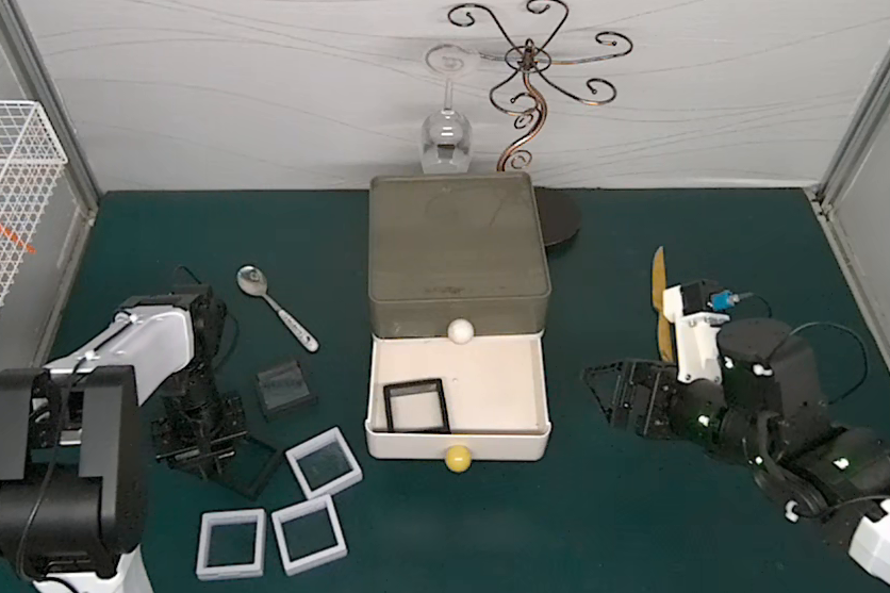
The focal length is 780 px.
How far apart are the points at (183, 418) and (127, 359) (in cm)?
20.7
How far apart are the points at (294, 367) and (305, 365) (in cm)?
1.4
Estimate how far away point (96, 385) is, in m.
0.524
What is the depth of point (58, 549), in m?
0.505
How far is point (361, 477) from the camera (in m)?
0.930
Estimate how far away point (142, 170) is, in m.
1.232
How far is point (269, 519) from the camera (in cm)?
88.5
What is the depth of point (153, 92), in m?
1.120
